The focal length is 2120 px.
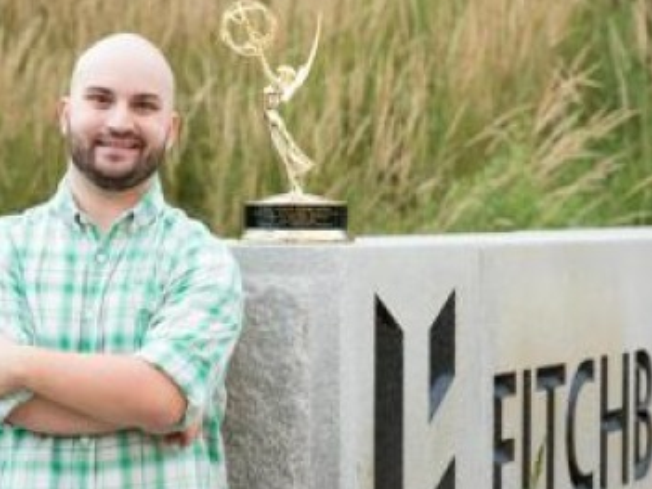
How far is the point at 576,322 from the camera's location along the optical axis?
4285 mm

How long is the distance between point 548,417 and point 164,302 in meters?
1.37

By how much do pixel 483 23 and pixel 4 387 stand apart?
201 inches

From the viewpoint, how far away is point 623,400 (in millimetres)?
4524

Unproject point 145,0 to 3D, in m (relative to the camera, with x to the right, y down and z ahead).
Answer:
(-0.72, -0.97, 8.49)

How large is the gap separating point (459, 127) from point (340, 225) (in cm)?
381

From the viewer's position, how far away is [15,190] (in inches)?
291

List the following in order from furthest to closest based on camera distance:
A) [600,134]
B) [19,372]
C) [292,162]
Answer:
[600,134], [292,162], [19,372]

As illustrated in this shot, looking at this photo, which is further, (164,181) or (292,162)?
(164,181)

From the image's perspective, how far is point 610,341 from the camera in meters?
4.47

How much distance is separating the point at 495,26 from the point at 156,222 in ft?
15.8

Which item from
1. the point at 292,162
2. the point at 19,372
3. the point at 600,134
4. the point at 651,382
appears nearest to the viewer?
the point at 19,372

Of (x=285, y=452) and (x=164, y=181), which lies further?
(x=164, y=181)

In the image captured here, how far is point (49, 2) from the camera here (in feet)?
30.4

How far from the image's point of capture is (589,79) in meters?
8.18

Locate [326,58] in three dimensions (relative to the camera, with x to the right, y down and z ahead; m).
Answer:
(0.00, -0.66, 7.55)

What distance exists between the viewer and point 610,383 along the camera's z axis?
176 inches

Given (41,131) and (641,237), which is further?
(41,131)

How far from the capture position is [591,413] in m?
4.35

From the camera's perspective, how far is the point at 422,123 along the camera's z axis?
708cm

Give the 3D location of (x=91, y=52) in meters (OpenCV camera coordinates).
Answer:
(-0.33, -0.27, 3.02)

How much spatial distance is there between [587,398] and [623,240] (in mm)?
419

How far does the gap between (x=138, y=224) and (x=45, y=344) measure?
218mm
